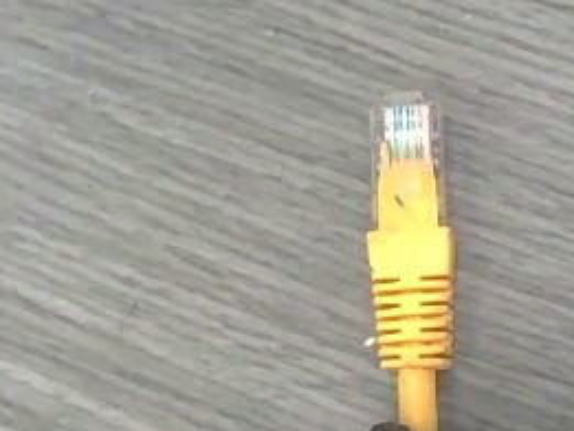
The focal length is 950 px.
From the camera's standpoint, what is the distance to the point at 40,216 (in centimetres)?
17.3

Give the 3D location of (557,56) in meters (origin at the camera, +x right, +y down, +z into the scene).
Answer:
(0.046, -0.027, 0.160)

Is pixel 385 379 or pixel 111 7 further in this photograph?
pixel 111 7

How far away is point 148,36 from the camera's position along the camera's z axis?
178mm

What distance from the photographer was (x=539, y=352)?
0.15 meters

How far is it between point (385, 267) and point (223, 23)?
0.185ft

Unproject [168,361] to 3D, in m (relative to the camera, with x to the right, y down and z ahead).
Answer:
(-0.019, 0.024, 0.161)

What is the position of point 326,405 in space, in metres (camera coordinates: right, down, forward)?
(0.006, 0.031, 0.153)

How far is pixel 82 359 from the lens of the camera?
164mm

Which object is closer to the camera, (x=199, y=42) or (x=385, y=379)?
(x=385, y=379)

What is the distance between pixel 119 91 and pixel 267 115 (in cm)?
2.7

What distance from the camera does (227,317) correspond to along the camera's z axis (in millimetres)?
161

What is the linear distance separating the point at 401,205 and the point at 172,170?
0.139ft

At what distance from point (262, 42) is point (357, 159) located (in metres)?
0.03

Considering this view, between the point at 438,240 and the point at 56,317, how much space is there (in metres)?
0.07

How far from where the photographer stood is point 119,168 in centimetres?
17.2

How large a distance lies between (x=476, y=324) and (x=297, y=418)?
0.107 ft

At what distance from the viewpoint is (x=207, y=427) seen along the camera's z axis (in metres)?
0.16

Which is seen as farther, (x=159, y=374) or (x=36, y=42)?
(x=36, y=42)

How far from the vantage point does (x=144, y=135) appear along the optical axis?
6.82 inches

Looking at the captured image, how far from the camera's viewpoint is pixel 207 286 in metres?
0.16
